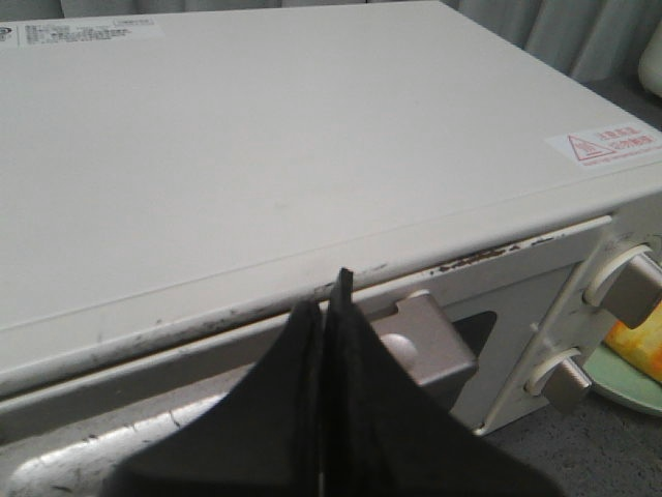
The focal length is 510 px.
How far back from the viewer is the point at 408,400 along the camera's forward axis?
0.253 ft

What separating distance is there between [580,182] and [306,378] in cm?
14.2

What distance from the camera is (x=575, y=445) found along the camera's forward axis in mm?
328

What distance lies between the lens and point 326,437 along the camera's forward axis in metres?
0.097

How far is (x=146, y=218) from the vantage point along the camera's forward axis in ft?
0.485

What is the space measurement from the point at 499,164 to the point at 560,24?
0.616 m

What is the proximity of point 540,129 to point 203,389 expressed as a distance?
167 mm

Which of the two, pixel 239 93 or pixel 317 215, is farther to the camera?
pixel 239 93

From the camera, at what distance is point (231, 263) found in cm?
13.8

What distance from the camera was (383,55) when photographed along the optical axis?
10.27 inches

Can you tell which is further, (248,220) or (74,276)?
(248,220)

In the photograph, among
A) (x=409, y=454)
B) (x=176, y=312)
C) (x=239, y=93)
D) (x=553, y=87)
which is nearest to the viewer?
(x=409, y=454)

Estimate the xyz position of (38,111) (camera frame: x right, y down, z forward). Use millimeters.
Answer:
(-107, -42, 187)

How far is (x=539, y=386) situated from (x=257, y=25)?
0.246 m

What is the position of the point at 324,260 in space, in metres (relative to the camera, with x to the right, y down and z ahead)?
(-0.002, 0.010, 0.142)

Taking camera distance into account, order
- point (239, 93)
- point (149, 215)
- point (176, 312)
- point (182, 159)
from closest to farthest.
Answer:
point (176, 312), point (149, 215), point (182, 159), point (239, 93)

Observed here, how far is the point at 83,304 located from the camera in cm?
12.3

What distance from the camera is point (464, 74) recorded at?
0.826 feet

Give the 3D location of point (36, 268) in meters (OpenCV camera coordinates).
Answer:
(-0.075, 0.011, 0.130)

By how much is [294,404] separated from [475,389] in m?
0.202

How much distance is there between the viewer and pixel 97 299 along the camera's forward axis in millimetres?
124

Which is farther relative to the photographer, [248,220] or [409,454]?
[248,220]

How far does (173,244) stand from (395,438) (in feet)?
0.310
